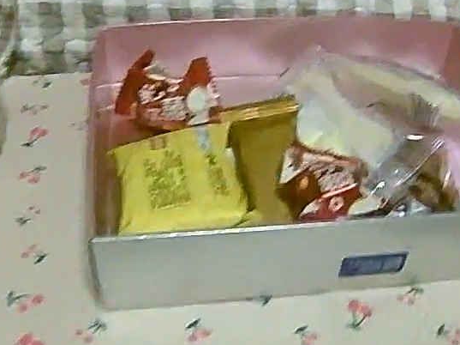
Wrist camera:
[request] Counting pixel rows from the top of the image, which of the yellow packet at (180, 183) or the red snack packet at (152, 98) has the higher row index?
A. the red snack packet
B. the yellow packet
[reply] B
[request] In a Cartesian frame with y pointing up over the image, would subtracting the y of the red snack packet at (152, 98) from the y of the yellow packet at (180, 183) give a positive or negative number?
A. positive
B. negative
[reply] B
